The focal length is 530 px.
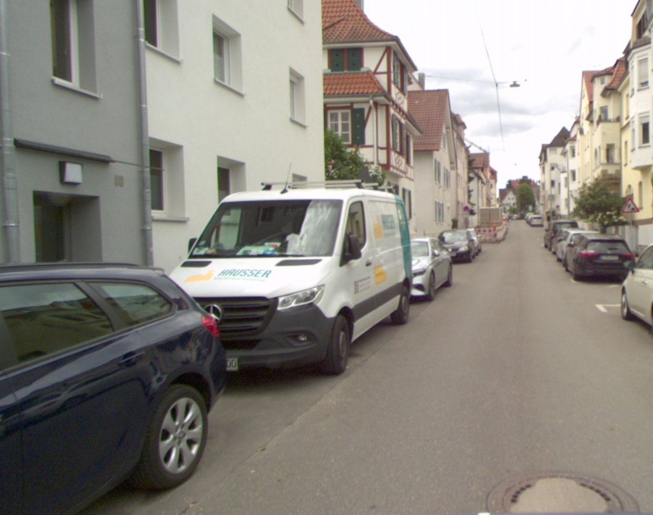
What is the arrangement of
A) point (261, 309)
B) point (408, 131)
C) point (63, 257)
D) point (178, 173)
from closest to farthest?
point (261, 309), point (63, 257), point (178, 173), point (408, 131)

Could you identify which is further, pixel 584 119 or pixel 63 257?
pixel 584 119

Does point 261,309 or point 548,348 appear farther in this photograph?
point 548,348

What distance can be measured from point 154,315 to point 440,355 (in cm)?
432

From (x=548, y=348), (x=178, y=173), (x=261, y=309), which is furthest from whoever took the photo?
(x=178, y=173)

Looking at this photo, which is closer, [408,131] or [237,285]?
[237,285]

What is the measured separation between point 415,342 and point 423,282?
11.3ft

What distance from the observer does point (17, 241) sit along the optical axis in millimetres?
7392

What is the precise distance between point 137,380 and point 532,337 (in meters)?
6.07

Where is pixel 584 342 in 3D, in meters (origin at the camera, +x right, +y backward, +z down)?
(3.90, -7.42, 1.31)

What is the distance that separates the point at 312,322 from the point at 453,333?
3778 mm

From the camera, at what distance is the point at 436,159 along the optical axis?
122 feet

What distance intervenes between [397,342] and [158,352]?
5.08 metres

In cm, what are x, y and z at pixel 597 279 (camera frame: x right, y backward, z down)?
(865, -1559, 74)

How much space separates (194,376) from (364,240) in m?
3.70

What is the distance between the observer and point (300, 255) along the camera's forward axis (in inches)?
269

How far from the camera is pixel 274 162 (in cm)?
1349

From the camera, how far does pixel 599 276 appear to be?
13.9 meters

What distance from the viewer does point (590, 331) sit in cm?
812

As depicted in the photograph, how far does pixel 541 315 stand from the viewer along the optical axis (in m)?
9.82

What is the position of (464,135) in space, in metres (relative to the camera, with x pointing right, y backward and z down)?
(15.15, -56.38, -13.28)

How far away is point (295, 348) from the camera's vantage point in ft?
18.7

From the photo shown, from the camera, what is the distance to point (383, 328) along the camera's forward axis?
9879 mm
